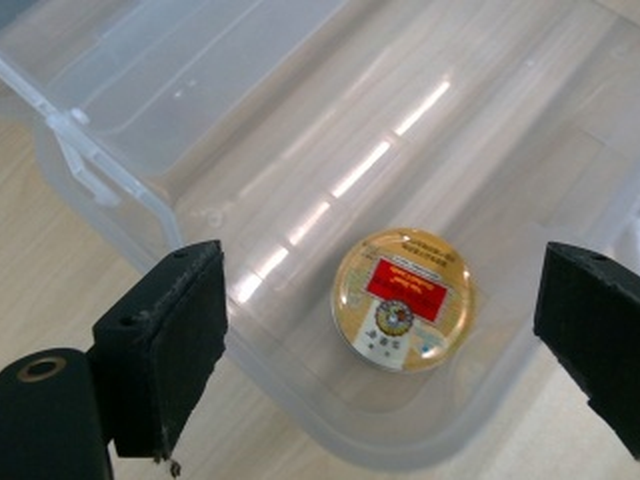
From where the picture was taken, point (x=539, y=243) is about 23.7 cm away.
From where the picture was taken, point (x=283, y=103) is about 27.7 cm away.
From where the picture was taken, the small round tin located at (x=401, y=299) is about 20.8 cm away.
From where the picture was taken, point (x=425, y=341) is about 20.1 cm away.
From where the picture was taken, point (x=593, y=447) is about 20.4 cm away.
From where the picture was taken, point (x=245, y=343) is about 23.3 cm away.
